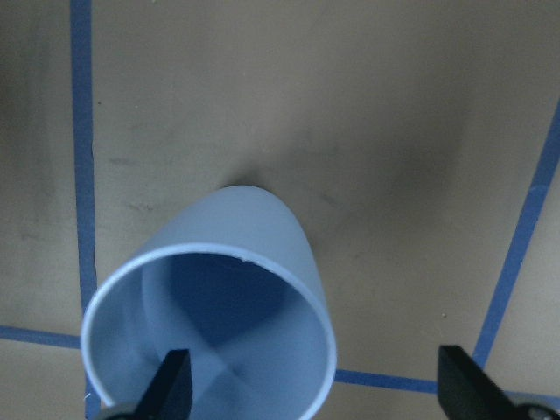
**Question:** In this picture, how far from the camera is the surface at (x=263, y=169)?
1: 21.0 in
2: 5.2 in
3: 13.2 in
4: 8.3 in
**Answer:** 4: 8.3 in

**Question:** How far do you reckon the surface at (x=484, y=364) is from the surface at (x=281, y=383)?
1: 4.3 in
2: 8.9 in
3: 6.2 in
**Answer:** 3: 6.2 in

**Question:** Between the surface at (x=263, y=169) and the surface at (x=66, y=38), what's the distance?
1: 9.1 in
2: 4.4 in
3: 6.3 in
4: 3.1 in
**Answer:** 2: 4.4 in

**Question:** Under 20 in from the camera, the surface at (x=520, y=338)?
1: No
2: Yes
**Answer:** 2: Yes

